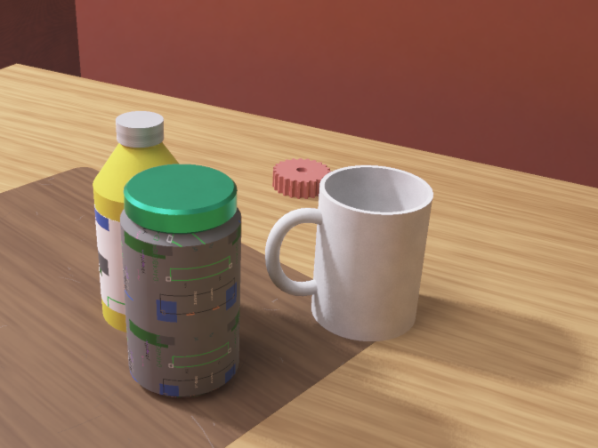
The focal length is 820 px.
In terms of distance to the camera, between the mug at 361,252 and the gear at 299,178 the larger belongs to the gear.
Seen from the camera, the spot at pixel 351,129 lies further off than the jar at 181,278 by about 59.9 centimetres.
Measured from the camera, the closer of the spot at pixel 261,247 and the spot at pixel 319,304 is the spot at pixel 319,304.
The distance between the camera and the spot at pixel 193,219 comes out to 43.8 centimetres.
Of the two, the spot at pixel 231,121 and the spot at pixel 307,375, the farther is the spot at pixel 231,121.
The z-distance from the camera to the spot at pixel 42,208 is 70.8 centimetres.
